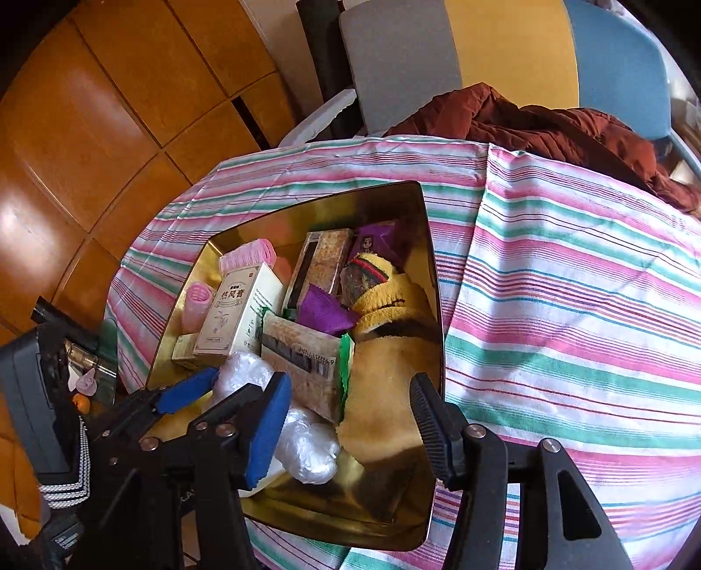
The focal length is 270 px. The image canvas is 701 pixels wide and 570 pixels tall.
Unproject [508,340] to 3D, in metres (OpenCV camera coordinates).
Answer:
(0.122, 0.025, 0.181)

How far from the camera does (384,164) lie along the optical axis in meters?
0.35

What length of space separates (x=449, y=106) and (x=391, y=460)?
552 millimetres

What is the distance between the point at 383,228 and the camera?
234 millimetres

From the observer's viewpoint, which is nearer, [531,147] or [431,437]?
[431,437]

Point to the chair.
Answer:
[482, 44]

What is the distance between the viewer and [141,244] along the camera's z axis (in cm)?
62.0

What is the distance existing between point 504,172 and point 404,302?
10.28 inches

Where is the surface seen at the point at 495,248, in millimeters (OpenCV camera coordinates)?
(141, -57, 228)

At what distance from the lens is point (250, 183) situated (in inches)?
19.30

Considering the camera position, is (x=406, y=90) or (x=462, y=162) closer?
(x=462, y=162)

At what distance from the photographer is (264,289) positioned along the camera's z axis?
240mm

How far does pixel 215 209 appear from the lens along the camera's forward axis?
0.49 m

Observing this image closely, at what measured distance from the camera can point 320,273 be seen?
0.25m

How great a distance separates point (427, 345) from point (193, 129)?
110.3cm

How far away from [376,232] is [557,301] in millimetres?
172

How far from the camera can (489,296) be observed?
0.684 feet

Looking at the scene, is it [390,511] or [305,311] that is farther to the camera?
[305,311]
